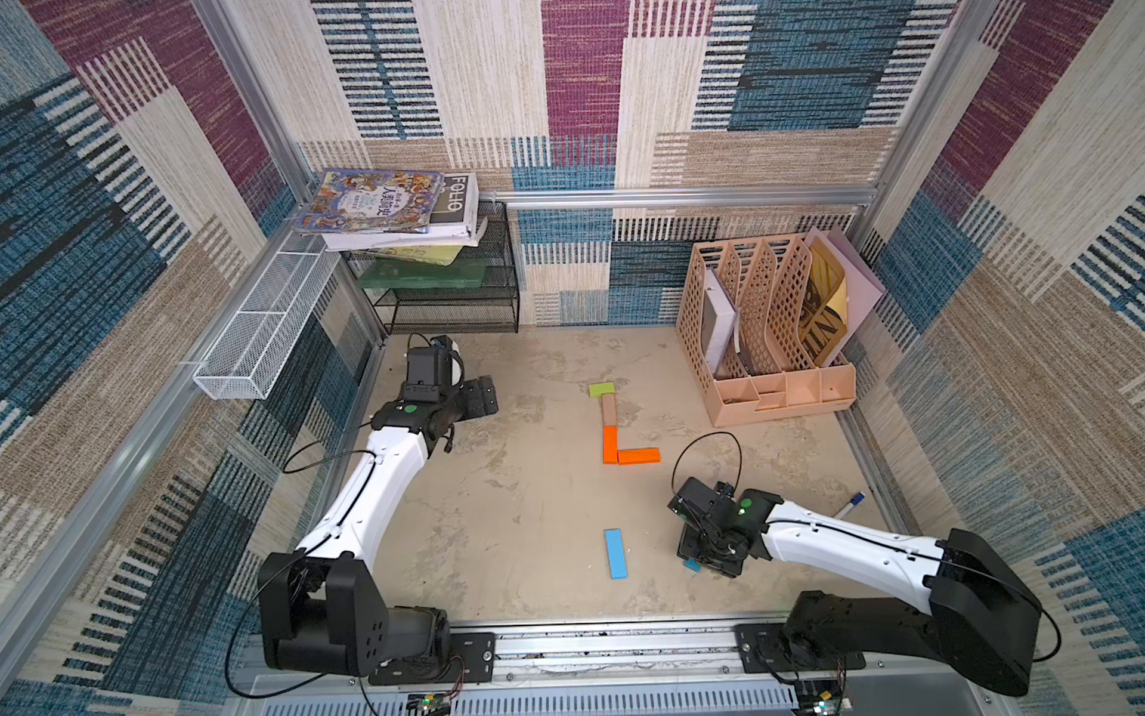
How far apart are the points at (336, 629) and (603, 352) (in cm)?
87.4
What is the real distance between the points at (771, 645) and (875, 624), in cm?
25.0
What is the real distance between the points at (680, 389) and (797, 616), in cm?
53.6
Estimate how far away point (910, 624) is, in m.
0.508
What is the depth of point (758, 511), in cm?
60.1
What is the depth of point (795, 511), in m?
0.575
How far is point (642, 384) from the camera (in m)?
1.131
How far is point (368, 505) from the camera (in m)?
0.472
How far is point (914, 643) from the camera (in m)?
0.504
